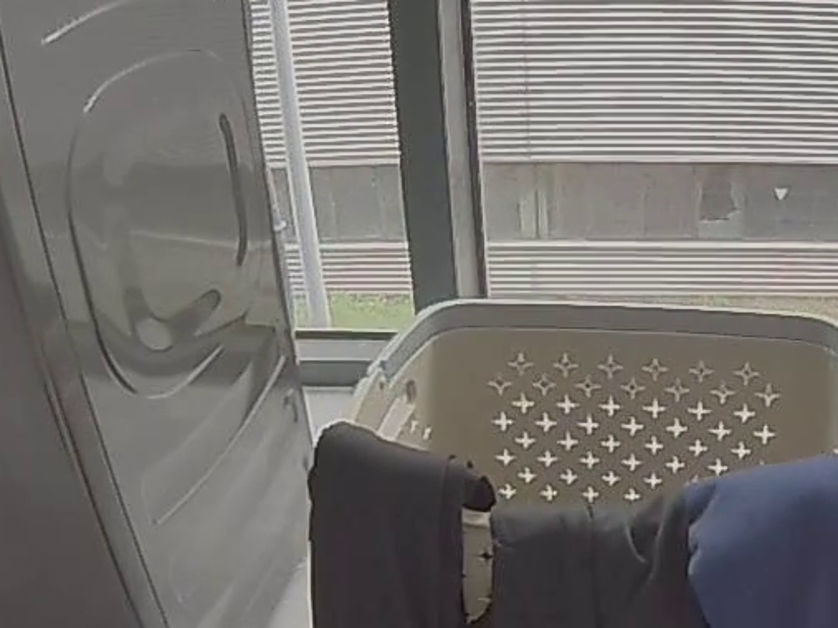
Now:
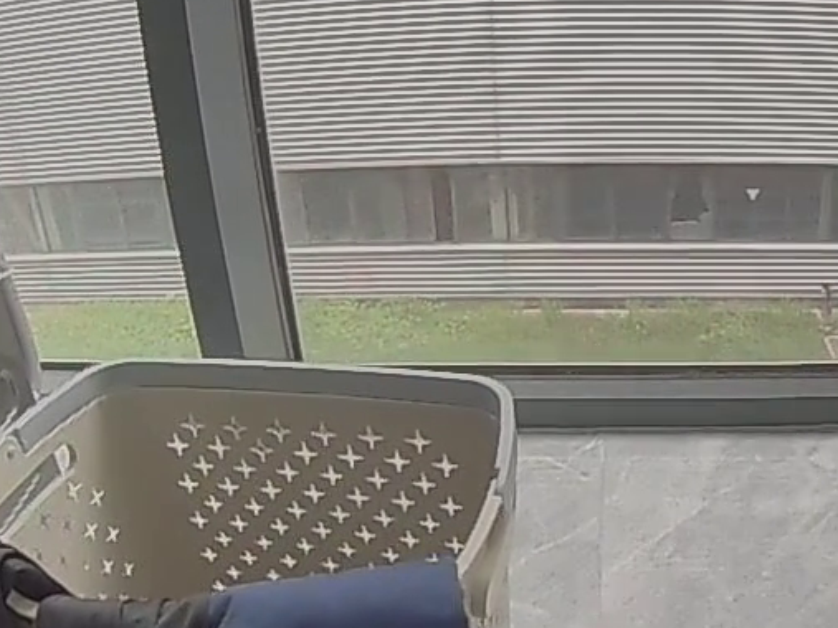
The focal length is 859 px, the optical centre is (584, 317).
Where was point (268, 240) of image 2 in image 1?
[471, 210]
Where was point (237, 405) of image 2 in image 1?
[566, 343]
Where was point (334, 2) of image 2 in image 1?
out of view
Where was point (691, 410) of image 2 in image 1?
out of view
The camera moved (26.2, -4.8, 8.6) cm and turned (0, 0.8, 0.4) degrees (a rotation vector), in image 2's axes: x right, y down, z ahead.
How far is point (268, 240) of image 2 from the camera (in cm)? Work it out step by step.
Match in image 1: (471, 210)
Lens distortion: too large to triangulate
Depth by eye ≈ 117.4 cm
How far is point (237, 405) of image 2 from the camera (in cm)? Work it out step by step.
Match in image 1: (566, 343)
Lens distortion: too large to triangulate
Depth by eye ≈ 67.4 cm
